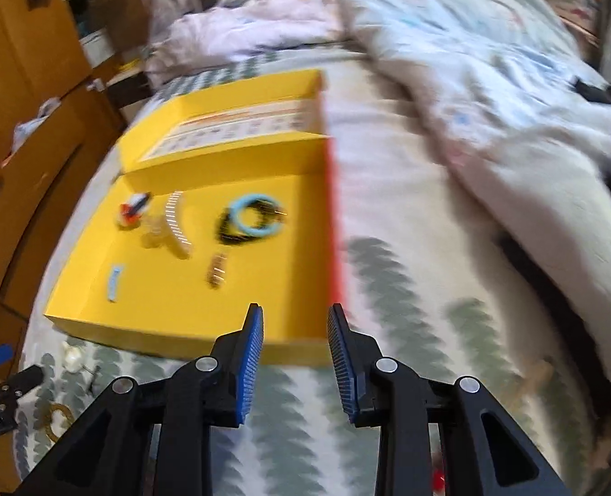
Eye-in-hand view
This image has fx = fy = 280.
The rumpled duvet @ <479, 86> is at a depth of 12.8 inches.
The z-distance from the camera to pixel <179, 153> is 14.6 inches.
The distance between the lens and pixel <61, 215> is 33.2 inches.
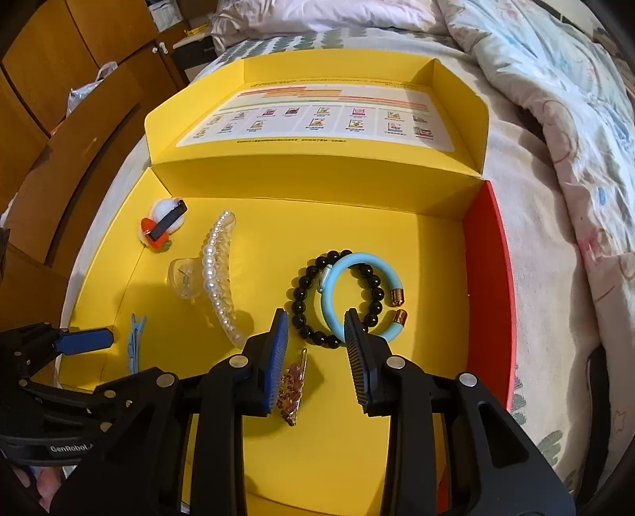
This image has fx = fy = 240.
The pom-pom hair clip @ <162, 226> is at a depth of 8.0 inches.
The z-distance from the camera to the box lid @ <317, 115> is 8.5 inches.
The distance between the lens and the open yellow box @ <417, 238> is 7.4 inches.
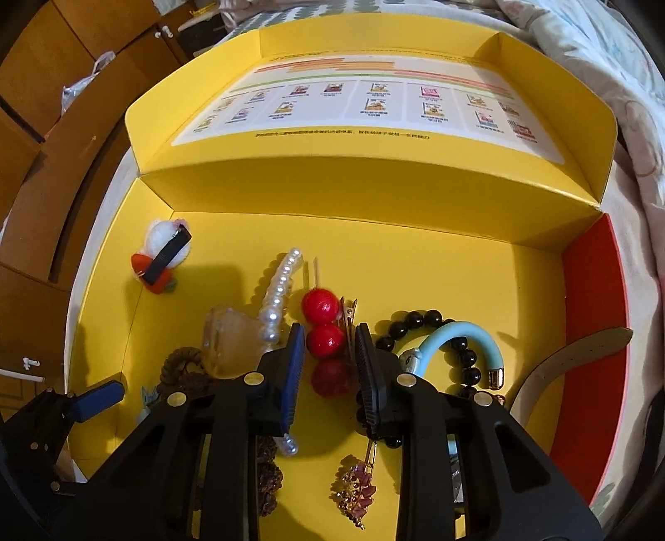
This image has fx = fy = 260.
The red ball hair clip @ <326, 339> is at a depth of 4.7 inches.
The z-distance from the camera to the pearl hair clip @ <277, 291> is 5.1 inches.
The distance between the lens and pixel <403, 378> is 3.1 inches.
